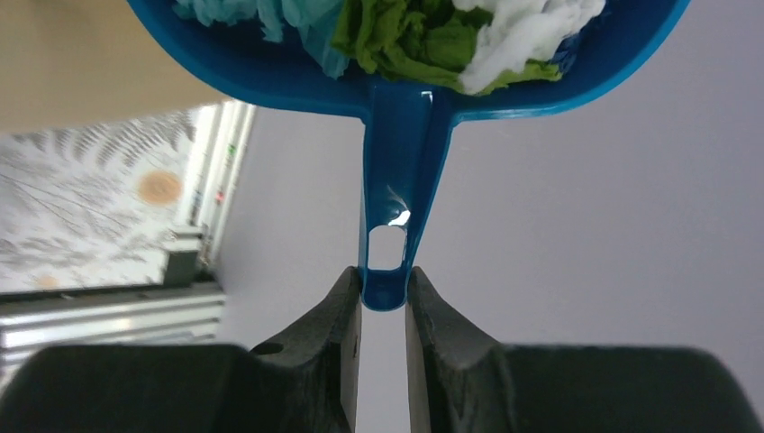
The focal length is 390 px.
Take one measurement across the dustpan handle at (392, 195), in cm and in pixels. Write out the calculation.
Actual size: about 1.9 cm
Opposite edges: (363, 189), (430, 205)
Apparent size = sqrt((430 - 363)^2 + (205 - 189)^2) = 69 px
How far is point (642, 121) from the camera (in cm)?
19.5
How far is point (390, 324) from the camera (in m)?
0.324
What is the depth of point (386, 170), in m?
0.106
